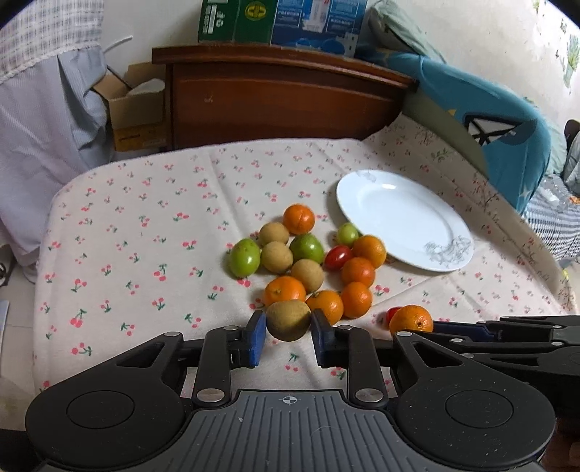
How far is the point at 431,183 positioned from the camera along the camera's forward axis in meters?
0.42

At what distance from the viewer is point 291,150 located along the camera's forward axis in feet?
1.39

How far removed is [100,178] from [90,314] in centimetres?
21.6

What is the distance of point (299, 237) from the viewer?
0.25m

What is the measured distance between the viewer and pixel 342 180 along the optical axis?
0.36 m

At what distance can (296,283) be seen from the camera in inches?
8.24

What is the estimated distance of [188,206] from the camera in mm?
289

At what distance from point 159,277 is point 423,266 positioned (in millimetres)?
262

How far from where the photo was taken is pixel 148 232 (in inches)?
9.92

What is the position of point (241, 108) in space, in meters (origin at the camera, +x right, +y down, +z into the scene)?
(-0.085, -0.244, 0.417)

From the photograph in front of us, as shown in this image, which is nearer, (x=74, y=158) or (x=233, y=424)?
(x=233, y=424)

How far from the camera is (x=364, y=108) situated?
0.47 m

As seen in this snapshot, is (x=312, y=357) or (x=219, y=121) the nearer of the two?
(x=312, y=357)

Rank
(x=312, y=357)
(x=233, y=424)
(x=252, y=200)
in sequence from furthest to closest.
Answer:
(x=252, y=200), (x=312, y=357), (x=233, y=424)

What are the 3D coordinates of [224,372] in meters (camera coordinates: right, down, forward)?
(-0.019, 0.036, 0.072)

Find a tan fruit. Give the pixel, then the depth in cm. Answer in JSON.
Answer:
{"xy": [288, 320], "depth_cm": 14.1}

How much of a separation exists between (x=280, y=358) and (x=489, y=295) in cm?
26.9

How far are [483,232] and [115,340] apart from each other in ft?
1.62
